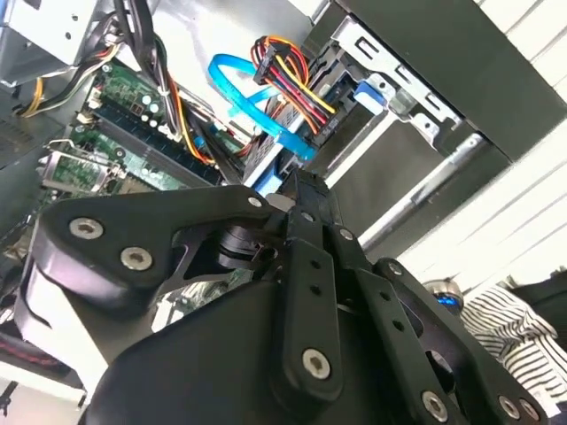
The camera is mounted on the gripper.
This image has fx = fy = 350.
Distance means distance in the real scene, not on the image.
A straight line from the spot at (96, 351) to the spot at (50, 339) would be 2 cm long.
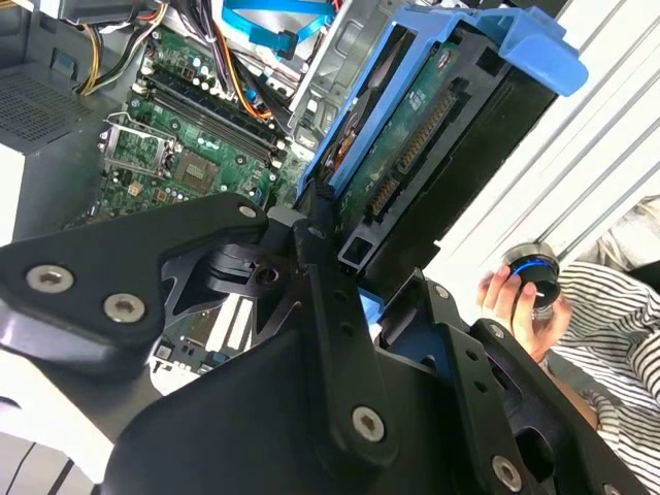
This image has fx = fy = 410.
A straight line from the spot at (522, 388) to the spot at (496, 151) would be 6 cm long.
